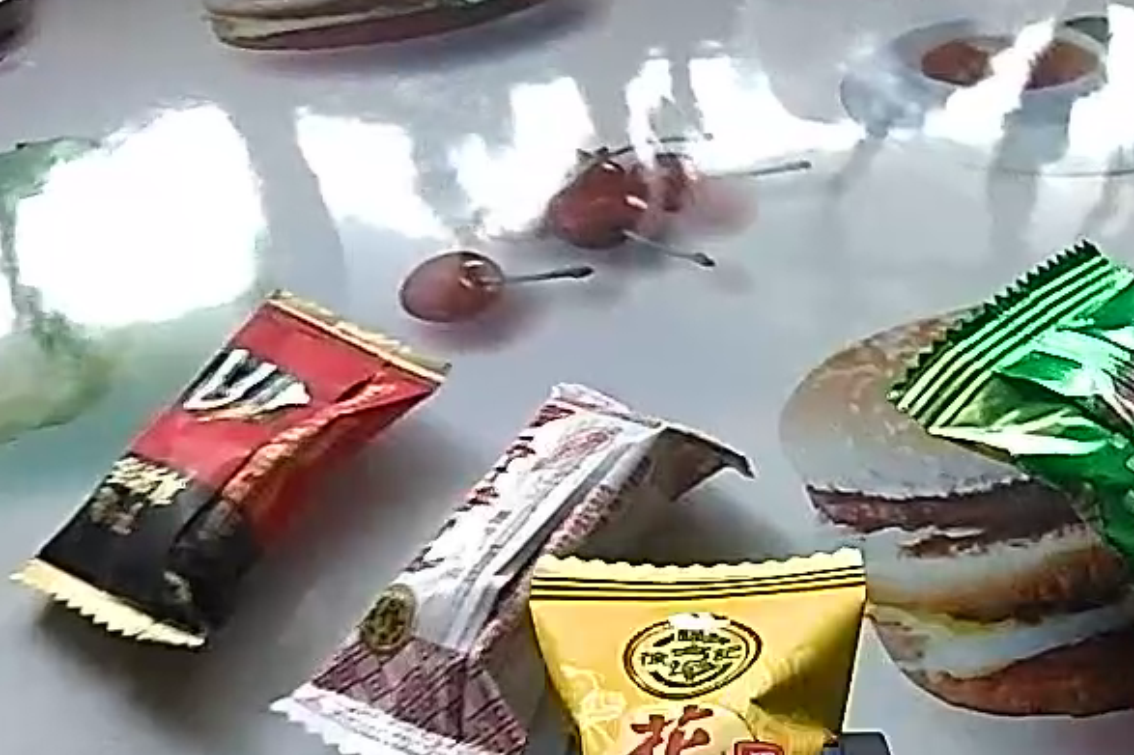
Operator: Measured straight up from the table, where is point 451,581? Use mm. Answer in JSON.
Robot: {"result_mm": 19}
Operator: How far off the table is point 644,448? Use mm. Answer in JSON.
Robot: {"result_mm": 18}
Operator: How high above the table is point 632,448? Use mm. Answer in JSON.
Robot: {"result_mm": 17}
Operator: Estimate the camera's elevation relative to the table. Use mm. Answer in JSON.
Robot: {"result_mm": 144}
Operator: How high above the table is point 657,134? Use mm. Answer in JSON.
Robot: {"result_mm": 0}
